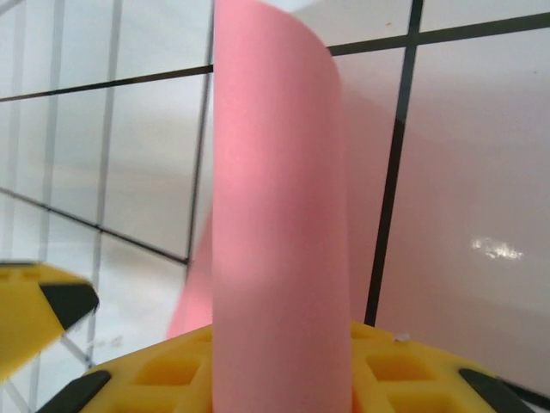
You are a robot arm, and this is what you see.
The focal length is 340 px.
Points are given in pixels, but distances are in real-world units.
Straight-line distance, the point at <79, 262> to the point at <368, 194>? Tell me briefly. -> Straight line: 23.4 centimetres.
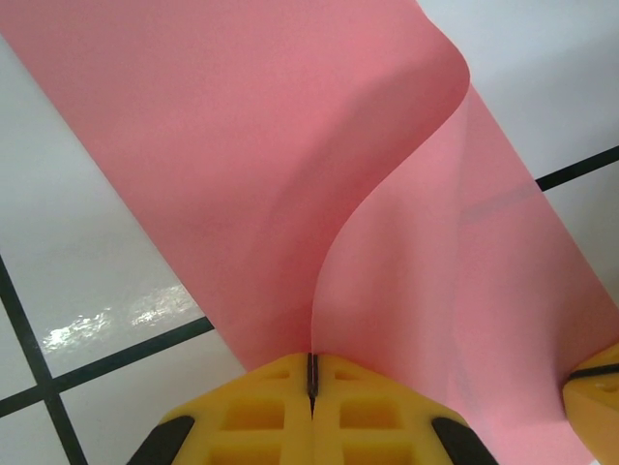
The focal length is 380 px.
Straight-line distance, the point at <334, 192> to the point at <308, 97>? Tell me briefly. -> Straight line: 2.7 centimetres.
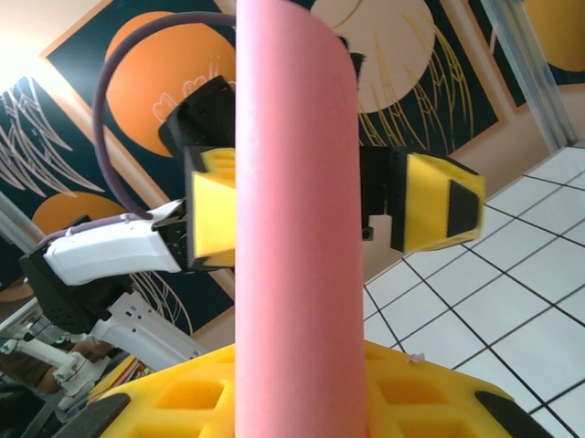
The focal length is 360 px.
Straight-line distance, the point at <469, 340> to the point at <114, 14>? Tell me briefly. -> Straight line: 78.8 centimetres.
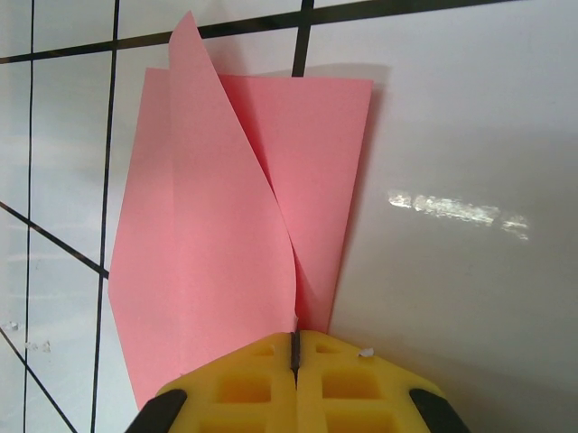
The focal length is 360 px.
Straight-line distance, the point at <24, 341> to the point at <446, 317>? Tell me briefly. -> Straight line: 27.8 centimetres.
